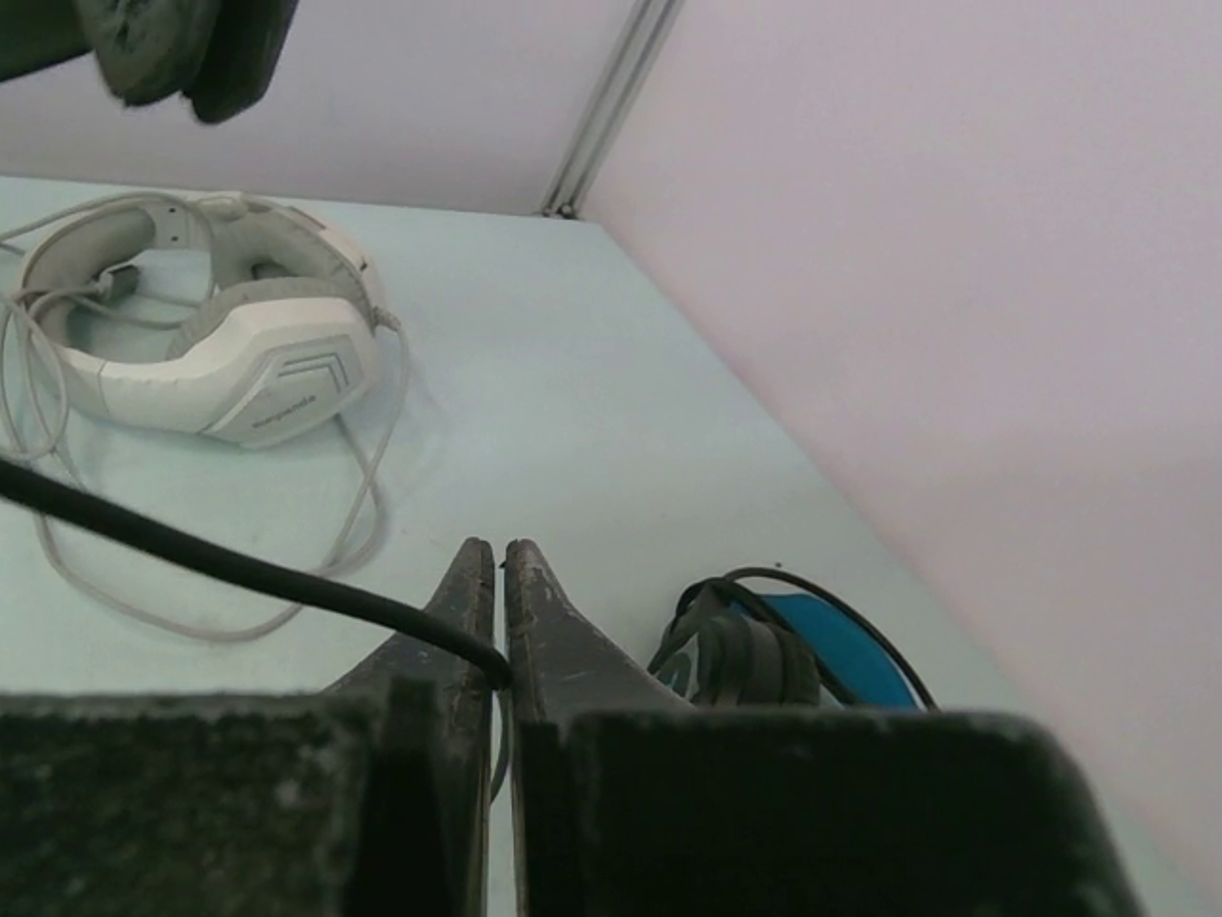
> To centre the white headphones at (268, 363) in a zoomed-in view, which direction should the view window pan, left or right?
Left
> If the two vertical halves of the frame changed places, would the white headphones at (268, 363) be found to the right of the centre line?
Yes
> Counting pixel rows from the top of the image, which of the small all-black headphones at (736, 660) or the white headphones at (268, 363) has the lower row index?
The white headphones
